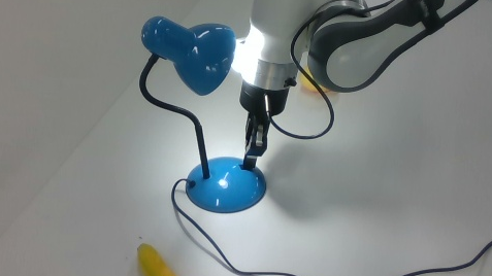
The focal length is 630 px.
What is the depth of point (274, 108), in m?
0.967
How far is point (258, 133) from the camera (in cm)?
98.3
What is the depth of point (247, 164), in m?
1.058
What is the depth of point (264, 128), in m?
0.980
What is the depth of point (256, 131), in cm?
98.6
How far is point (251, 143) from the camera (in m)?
0.977
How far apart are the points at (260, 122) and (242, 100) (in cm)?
4.3
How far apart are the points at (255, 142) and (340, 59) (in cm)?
22.9
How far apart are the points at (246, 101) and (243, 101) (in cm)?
0.5
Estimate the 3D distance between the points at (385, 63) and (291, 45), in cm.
14.3
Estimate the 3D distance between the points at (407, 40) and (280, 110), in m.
0.241
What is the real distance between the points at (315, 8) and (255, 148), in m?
0.235
